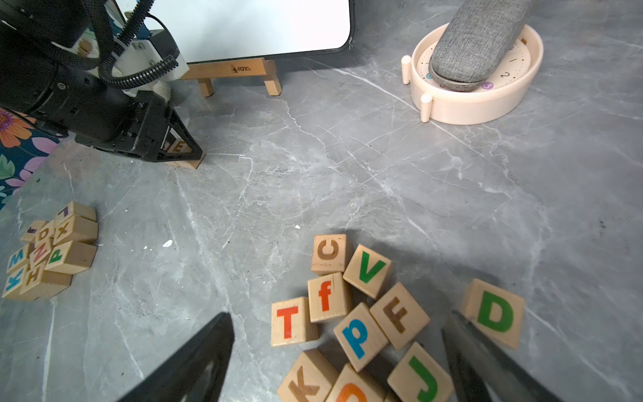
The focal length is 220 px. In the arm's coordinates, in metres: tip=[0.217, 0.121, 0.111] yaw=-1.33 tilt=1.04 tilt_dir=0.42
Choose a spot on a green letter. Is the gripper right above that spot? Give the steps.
Green letter: at (490, 297)
Where the gripper would land: (364, 332)
Error right in the image ≈ 0.085 m
Error up in the image ≈ 0.018 m
Image right, in the arm's axes = (cos(yaw), sin(yaw)) = (cos(-1.33), sin(-1.33)) = (0.238, -0.971)
Image up, in the arm's axes = (-sin(yaw), cos(yaw)) = (0.971, 0.238)
Move = error right · image right + error up · image up = 0.085 · (0.238, -0.971) + 0.018 · (0.971, 0.238) = (0.038, -0.078) m
New position = tip + move = (0.217, 0.121) + (0.038, -0.078) = (0.255, 0.043) m
Length of the move = √(0.038² + (-0.078)²) = 0.087 m
Lined up (within 0.02 m)? 0.087 ≥ 0.02, so no
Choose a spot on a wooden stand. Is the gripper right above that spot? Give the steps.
Wooden stand: at (248, 67)
Where the gripper would land: (364, 332)
Error right in the image ≈ -0.141 m
Error up in the image ≈ 0.313 m
Image right, in the arm's axes = (cos(yaw), sin(yaw)) = (cos(-1.33), sin(-1.33)) = (0.238, -0.971)
Image up, in the arm's axes = (-sin(yaw), cos(yaw)) = (0.971, 0.238)
Move = error right · image right + error up · image up = -0.141 · (0.238, -0.971) + 0.313 · (0.971, 0.238) = (0.270, 0.211) m
New position = tip + move = (0.217, 0.121) + (0.270, 0.211) = (0.487, 0.332) m
Length of the move = √(0.270² + 0.211²) = 0.343 m
Lined up (within 0.02 m)? 0.343 ≥ 0.02, so no
